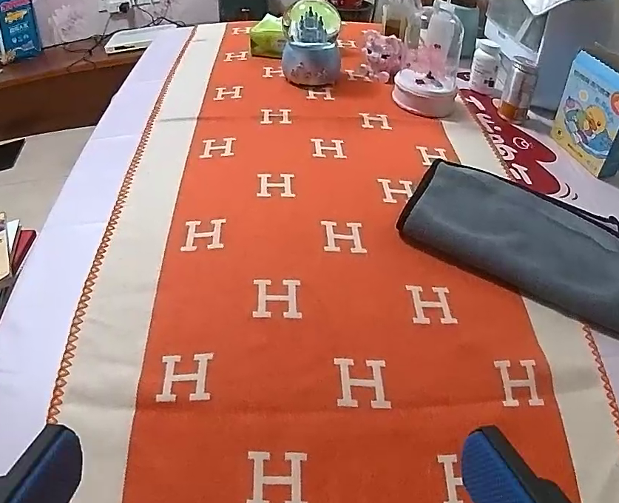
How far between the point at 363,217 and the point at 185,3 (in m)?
2.12

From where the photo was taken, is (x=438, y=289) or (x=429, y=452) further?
(x=438, y=289)

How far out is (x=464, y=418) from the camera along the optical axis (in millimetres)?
353

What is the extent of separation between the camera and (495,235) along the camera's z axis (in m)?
0.49

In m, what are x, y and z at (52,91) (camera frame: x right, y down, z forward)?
(-1.260, -0.844, 1.928)

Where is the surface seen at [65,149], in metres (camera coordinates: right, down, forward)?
(-1.180, -0.534, 1.975)

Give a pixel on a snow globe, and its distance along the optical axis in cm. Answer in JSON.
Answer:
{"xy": [312, 44], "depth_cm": 71.4}

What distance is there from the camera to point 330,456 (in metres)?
0.33

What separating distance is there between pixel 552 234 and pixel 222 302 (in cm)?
40.2

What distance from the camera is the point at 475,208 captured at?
529 mm

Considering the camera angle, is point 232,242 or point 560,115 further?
point 560,115

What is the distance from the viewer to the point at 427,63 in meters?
0.68

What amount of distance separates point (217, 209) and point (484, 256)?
30.4 centimetres

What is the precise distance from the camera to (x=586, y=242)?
507mm

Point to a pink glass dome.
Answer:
(429, 66)

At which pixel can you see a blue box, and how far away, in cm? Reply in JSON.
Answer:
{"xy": [599, 111], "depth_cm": 59.7}

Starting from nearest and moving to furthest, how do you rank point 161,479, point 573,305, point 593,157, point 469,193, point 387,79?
point 161,479
point 573,305
point 469,193
point 593,157
point 387,79

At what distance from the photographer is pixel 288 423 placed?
1.134 feet

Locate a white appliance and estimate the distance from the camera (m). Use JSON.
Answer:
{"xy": [551, 15], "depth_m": 0.633}

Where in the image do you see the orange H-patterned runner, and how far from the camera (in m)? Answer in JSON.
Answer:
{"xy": [307, 281], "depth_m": 0.452}

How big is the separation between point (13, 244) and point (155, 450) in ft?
2.11

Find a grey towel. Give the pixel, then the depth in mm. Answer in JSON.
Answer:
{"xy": [529, 244], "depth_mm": 490}

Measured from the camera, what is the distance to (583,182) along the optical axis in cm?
62.7
